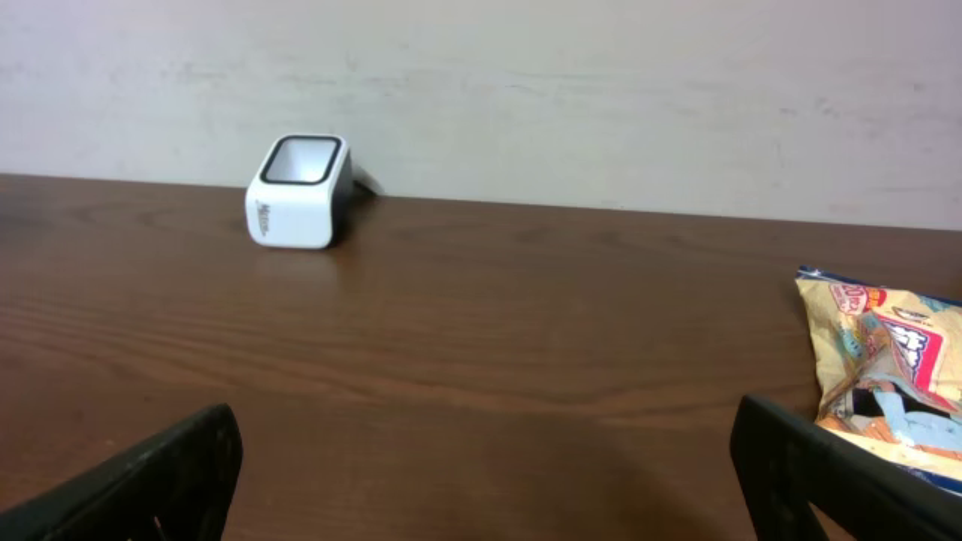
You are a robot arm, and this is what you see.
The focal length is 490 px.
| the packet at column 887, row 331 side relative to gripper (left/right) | right |
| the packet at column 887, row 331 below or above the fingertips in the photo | above |
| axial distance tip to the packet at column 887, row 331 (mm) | 222 |
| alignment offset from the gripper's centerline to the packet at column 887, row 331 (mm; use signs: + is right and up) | [289, -111] |
